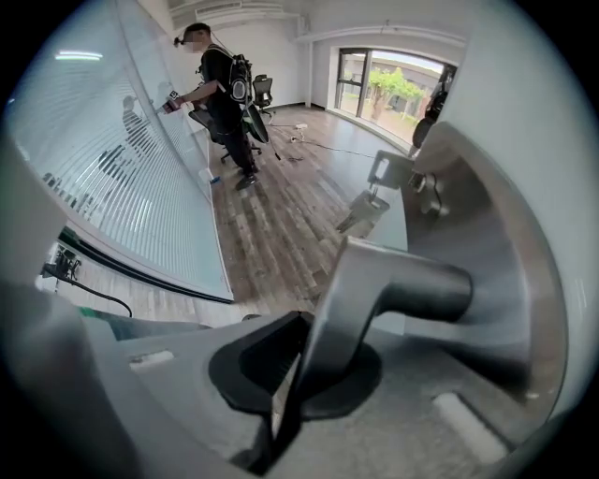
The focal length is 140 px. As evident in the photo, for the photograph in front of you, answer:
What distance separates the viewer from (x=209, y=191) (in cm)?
146.0

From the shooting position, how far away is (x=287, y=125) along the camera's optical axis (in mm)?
2428

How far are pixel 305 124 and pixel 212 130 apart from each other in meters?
1.81

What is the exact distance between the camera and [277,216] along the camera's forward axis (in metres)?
1.34

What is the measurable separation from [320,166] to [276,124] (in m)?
1.82

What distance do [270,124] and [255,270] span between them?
3.04 meters

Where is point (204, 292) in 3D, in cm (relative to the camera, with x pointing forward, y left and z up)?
(67.3, 54.8, -30.0)

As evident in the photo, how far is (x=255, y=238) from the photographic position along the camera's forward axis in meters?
1.23

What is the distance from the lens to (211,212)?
133.2cm

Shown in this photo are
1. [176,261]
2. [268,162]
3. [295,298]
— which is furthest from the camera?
[268,162]

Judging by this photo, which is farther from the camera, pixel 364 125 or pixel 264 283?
pixel 364 125

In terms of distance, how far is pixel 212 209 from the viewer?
1.38 m

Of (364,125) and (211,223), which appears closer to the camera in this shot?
(211,223)

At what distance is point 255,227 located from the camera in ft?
4.20

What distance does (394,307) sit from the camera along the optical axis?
0.06 metres

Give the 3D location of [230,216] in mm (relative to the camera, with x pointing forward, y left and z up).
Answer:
(1340, 729, 226)

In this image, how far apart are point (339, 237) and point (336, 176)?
0.86 meters

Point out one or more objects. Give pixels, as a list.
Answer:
- metal door handle (402,281)
- striped glass wall (112,168)
- metal plate (495,206)
